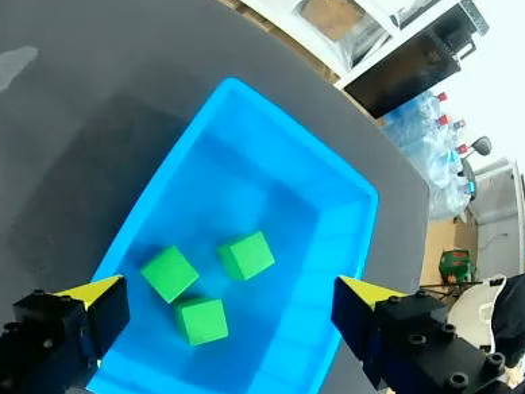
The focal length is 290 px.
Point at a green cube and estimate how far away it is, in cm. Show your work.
Position in the image: (170, 274)
Edges: (155, 257), (184, 290)
Span in pixels = √((184 - 155)² + (290 - 257)²) = 44 px
Actual span ≈ 3.0 cm
Distance from the camera = focal length · actual span / span in pixels = 290 · 3.0 / 44 = 19.8 cm
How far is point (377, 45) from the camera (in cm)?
123.8
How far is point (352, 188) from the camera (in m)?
0.241
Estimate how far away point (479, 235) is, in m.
1.780
